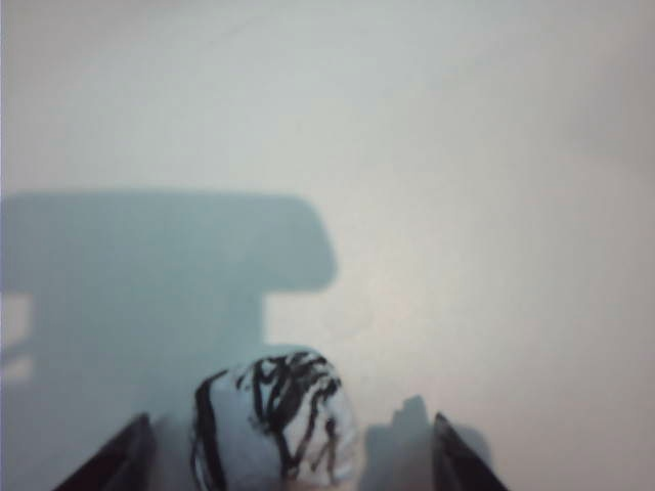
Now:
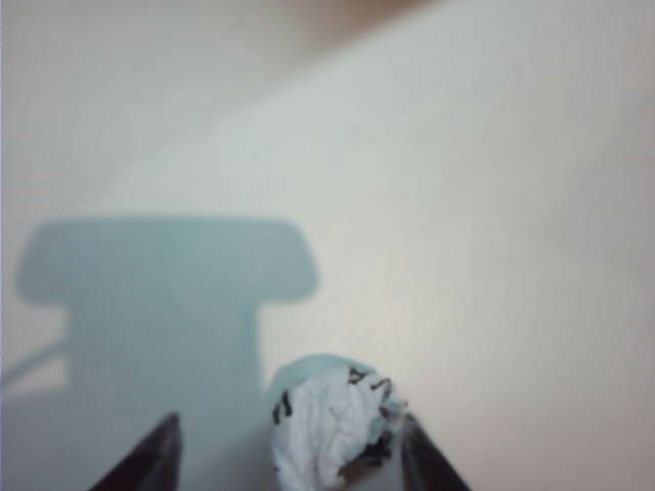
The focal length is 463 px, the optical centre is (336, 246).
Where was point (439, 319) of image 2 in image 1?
[427, 244]
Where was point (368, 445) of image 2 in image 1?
moved
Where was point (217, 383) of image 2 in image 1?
[160, 318]
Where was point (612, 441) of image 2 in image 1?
[628, 385]
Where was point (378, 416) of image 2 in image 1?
moved
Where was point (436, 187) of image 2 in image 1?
[424, 87]
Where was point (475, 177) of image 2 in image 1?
[471, 75]
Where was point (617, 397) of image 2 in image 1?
[635, 334]
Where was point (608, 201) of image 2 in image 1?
[628, 105]
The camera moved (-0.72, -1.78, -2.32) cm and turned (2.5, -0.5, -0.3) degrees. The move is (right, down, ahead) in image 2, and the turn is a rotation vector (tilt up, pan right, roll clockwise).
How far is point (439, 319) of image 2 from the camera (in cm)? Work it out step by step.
In image 1: (427, 244)
Lens distortion: small
Without the rotation = (427, 244) rotated by (-2.5, 0.5, 0.3) degrees = (431, 265)
Parallax in y = 265 − 319 = -54 px
Pixels from centre = 265 − 246 = 19 px
Depth = (focal length × move down − pixels from centre × move ahead) ÷ parallax = (463 × (-1.78) − 19 × (-2.32)) ÷ (-54) = (-824.14 − (-44.08)) ÷ (-54) = -780.06 ÷ (-54) = 14.4 cm
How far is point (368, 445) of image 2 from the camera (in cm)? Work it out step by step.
In image 1: it moved, so can't triangulate
Estimated depth ≈ 13.0 cm
